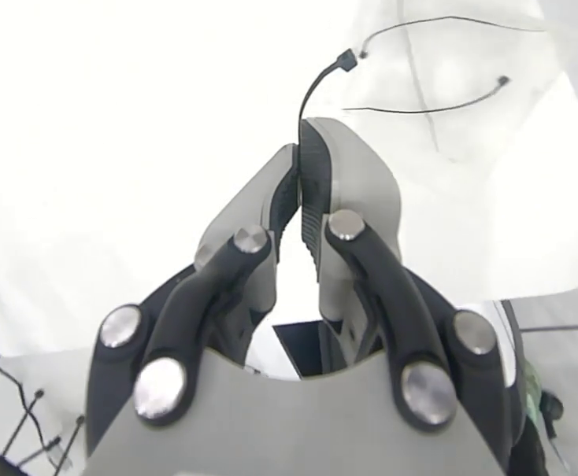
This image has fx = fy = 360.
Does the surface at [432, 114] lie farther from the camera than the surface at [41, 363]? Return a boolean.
false

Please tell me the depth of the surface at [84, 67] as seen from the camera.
29 centimeters

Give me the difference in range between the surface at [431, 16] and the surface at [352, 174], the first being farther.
6 centimeters

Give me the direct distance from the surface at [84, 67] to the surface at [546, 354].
127 centimeters

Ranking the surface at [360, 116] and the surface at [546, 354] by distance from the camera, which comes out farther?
the surface at [546, 354]

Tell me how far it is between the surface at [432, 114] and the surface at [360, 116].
4 centimeters

